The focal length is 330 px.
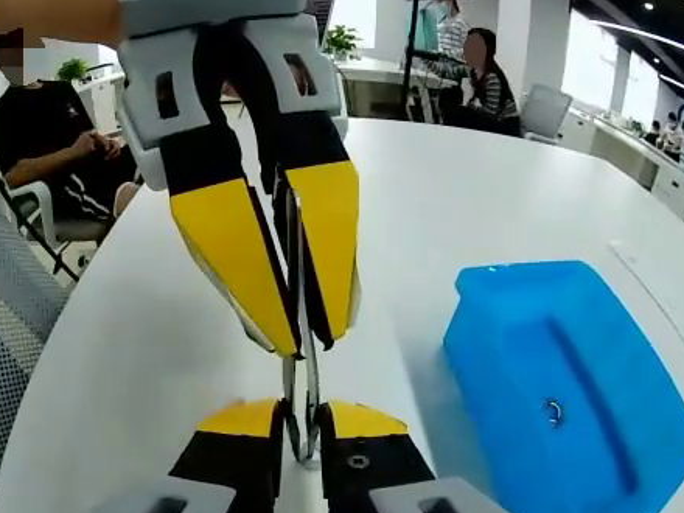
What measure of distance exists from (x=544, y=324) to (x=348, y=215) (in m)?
0.200

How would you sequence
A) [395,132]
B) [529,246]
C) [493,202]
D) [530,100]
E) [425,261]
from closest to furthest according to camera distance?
1. [425,261]
2. [529,246]
3. [493,202]
4. [395,132]
5. [530,100]

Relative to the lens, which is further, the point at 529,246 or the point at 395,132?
the point at 395,132

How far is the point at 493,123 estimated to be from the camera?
1790mm

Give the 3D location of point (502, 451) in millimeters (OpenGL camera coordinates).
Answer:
(78, -90, -120)

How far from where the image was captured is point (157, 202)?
0.982 feet

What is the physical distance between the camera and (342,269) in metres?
0.082

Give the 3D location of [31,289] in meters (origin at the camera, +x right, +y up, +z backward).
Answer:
(-0.220, -0.025, -0.155)

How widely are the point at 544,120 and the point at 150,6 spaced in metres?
2.365

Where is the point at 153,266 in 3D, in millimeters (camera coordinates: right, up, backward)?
(-144, -8, -222)

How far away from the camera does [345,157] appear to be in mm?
92

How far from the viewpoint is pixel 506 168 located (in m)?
0.482

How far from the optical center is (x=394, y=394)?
0.163 metres

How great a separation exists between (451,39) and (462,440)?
218.3 cm

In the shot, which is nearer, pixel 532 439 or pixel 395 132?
pixel 532 439

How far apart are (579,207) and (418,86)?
185.5cm

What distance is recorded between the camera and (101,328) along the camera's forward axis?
0.549 feet

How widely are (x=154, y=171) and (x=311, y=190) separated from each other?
0.047 m

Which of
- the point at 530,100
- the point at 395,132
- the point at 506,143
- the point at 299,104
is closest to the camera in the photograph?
the point at 299,104

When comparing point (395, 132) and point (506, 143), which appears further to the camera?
point (506, 143)

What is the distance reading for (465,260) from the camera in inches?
10.43

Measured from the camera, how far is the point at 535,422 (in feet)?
0.339

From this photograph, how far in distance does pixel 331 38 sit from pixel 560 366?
315.1 cm
